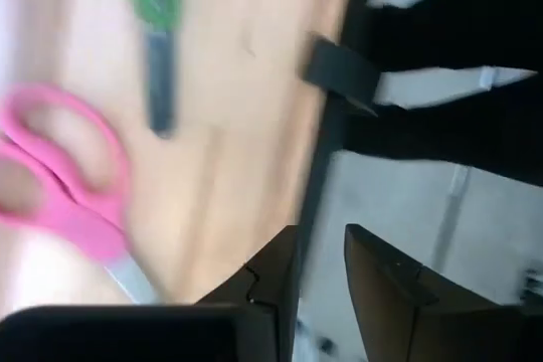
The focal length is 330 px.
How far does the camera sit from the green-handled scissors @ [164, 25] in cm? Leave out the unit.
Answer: 14.8
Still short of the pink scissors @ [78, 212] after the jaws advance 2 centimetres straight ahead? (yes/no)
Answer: yes
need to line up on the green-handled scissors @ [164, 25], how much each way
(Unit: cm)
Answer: 7.1 left and 7.3 up
